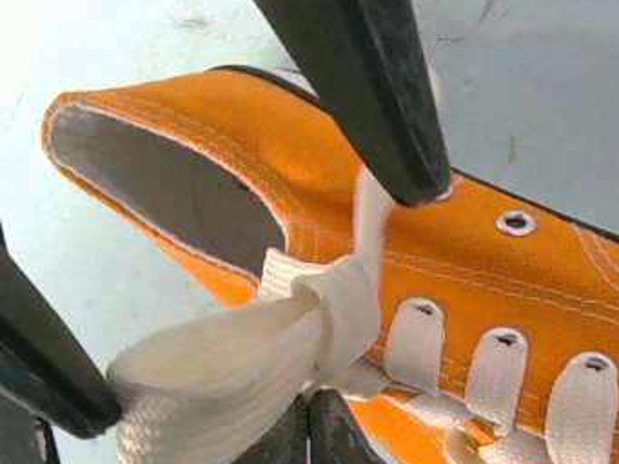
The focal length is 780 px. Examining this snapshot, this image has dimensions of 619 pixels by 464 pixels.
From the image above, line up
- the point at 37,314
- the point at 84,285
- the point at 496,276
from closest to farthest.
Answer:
the point at 37,314, the point at 496,276, the point at 84,285

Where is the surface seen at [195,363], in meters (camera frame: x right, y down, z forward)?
(-0.016, 0.019, 0.109)

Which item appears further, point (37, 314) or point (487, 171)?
point (487, 171)

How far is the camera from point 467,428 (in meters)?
0.15

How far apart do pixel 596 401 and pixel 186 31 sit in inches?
7.95

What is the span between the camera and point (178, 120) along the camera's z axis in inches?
7.87

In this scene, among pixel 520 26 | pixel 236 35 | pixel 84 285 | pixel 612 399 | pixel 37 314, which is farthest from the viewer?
pixel 84 285

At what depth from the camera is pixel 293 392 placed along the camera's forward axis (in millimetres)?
120

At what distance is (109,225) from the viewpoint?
315mm

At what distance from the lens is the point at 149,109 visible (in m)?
0.20

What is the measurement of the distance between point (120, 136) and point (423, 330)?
0.10m

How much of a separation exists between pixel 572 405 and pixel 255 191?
0.294 feet

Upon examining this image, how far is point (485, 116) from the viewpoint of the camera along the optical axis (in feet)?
0.69

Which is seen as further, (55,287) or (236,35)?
(55,287)

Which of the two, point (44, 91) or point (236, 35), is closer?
point (236, 35)

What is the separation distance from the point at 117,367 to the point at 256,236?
0.296 ft

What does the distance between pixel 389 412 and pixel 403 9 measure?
3.71 inches

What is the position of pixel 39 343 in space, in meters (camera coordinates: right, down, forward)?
(-0.031, 0.013, 0.088)

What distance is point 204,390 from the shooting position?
0.10 m

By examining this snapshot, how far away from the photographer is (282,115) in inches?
7.78

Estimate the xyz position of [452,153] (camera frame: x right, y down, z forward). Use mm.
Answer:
(39, -21, 215)

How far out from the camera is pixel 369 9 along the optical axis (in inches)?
3.40
